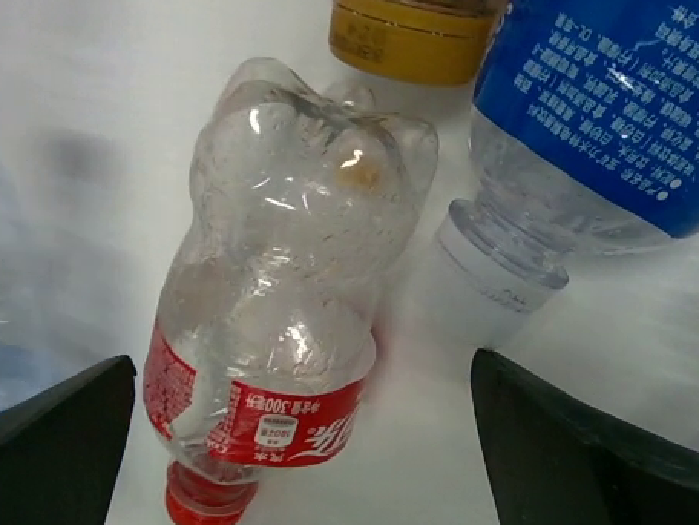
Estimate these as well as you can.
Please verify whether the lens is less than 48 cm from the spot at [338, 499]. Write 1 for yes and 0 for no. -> 1
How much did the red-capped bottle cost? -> The photo doesn't show what was paid for it, so I can't tell.
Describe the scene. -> A clear, crumpled plastic bottle with a red label and red cap lies on a white surface between two black gripper fingers. To its right is part of another clear bottle with a blue label and a white cap. A yellow cap is partly visible at the top, and something clear and bluish is blurred at the left edge.
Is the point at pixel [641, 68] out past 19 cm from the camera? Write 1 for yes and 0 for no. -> 0
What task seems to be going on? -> The gripper seems to be about to pick up a plastic bottle, perhaps to sort or clear it away.
